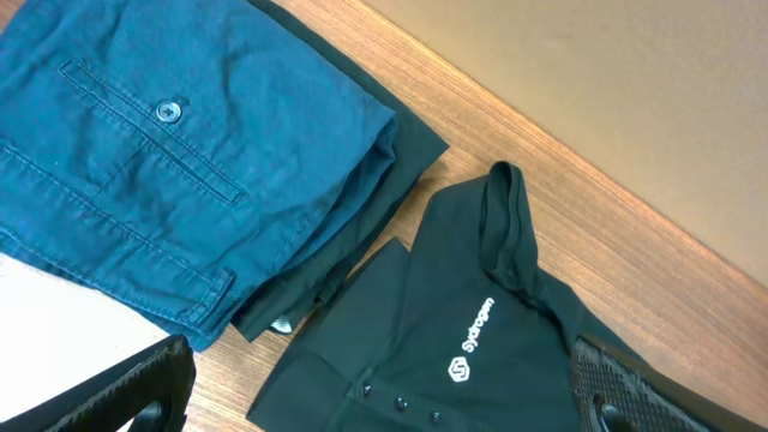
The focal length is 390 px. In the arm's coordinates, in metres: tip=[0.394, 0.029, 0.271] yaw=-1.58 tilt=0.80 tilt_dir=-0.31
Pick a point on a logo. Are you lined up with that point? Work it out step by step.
Logo: at (460, 366)
Where the gripper would land if lowered vertically: (292, 340)
Gap right in the picture ≈ 0.167 m
Gap up in the picture ≈ -0.023 m
Picture right, in the arm's axes = (cos(yaw), sin(yaw)) = (cos(-1.58), sin(-1.58)) = (-0.009, -1.000)
Picture up, in the arm's axes = (-sin(yaw), cos(yaw)) = (1.000, -0.009)
Move = gap right × picture right + gap up × picture up = 0.167 × (-0.009, -1.000) + (-0.023) × (1.000, -0.009) = (-0.025, -0.167) m
Goal = tip + move = (0.394, 0.029) + (-0.025, -0.167) = (0.369, -0.138) m
Distance to move = √((-0.025)² + (-0.167)²) = 0.169 m
Lined up (within 0.02 m)? 0.169 ≥ 0.02, so no
